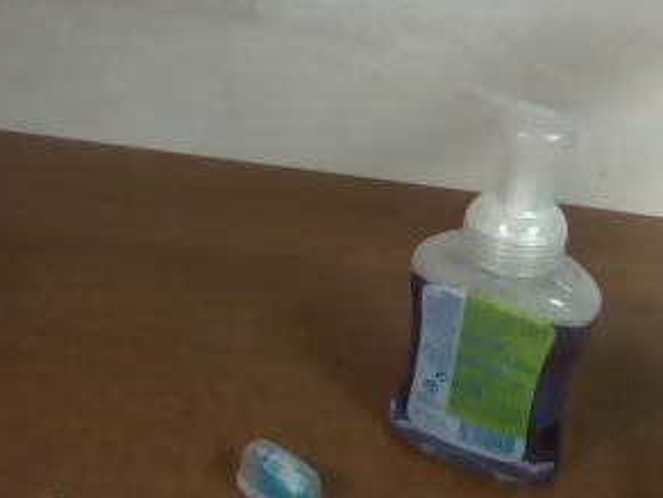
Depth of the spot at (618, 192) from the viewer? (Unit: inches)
Around 23.7 in.
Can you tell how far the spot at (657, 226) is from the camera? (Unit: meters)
Around 0.588 m.
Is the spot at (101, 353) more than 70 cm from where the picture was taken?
No.
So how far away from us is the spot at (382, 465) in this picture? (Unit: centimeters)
Around 33.8 cm.
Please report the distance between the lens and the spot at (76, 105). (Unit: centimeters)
Around 64.8 cm.
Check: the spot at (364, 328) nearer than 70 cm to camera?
Yes.
